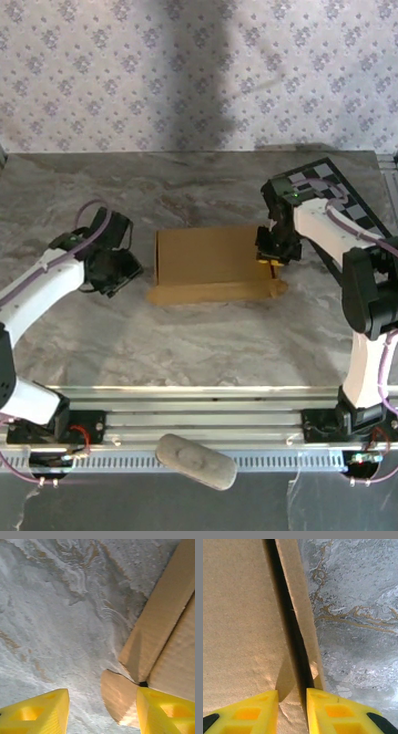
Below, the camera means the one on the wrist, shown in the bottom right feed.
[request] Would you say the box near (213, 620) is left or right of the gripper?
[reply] From what I can see, left.
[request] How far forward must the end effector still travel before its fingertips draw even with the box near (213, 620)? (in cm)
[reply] 5.1 cm more.
